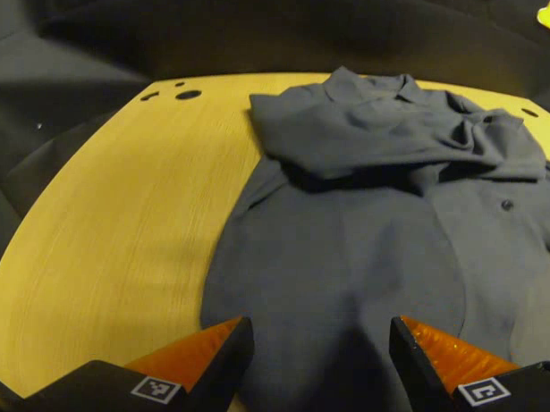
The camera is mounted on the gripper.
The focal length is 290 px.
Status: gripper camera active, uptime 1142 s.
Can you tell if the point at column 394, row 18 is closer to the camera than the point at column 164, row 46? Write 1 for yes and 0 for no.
1
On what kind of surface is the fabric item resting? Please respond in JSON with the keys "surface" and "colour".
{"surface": "wooden table", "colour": "yellow"}
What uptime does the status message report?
1142 s
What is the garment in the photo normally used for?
It is normally worn to clothe the upper body.
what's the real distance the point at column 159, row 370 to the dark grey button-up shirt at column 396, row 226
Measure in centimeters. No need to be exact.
19 cm.
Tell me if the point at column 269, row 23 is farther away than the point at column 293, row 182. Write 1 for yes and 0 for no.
1
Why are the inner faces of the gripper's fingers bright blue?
The inner faces of the gripper's fingers are orange, not blue.
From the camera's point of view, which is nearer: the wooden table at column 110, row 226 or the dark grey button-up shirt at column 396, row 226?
The dark grey button-up shirt.
